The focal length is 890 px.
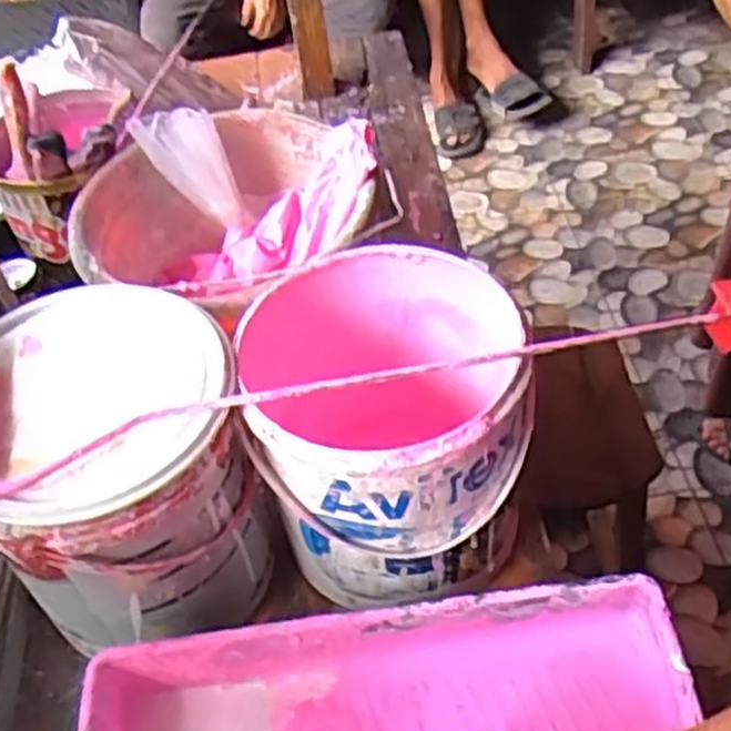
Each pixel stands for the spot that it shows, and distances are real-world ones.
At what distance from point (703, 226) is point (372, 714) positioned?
1750 millimetres

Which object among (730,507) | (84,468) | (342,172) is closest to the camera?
(84,468)

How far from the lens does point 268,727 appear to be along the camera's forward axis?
567 mm

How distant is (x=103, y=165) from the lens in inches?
30.17

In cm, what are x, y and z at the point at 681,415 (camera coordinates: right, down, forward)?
(59.0, 9.3, 164.5)

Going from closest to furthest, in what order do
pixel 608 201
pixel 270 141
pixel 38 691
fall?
1. pixel 38 691
2. pixel 270 141
3. pixel 608 201

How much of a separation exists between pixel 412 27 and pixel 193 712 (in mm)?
2151

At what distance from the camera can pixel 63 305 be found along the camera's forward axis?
0.588 metres

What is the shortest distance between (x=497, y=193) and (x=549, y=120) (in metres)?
0.299

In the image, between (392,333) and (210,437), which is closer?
(210,437)

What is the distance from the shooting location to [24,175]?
784mm

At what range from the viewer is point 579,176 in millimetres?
2185

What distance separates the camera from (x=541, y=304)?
1.880 m

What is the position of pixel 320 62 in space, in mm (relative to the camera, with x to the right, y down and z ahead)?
(-54, -358, 1077)

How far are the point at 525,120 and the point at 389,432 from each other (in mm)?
1765

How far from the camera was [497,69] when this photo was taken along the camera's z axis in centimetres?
227.5

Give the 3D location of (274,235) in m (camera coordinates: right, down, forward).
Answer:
(-0.077, -0.110, 0.763)

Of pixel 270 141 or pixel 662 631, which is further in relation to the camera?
pixel 270 141

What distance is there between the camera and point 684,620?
1.358 meters

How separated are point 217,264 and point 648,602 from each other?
450 mm

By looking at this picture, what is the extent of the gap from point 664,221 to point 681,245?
4.11 inches

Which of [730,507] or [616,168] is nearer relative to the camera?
[730,507]

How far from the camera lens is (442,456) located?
0.489 meters
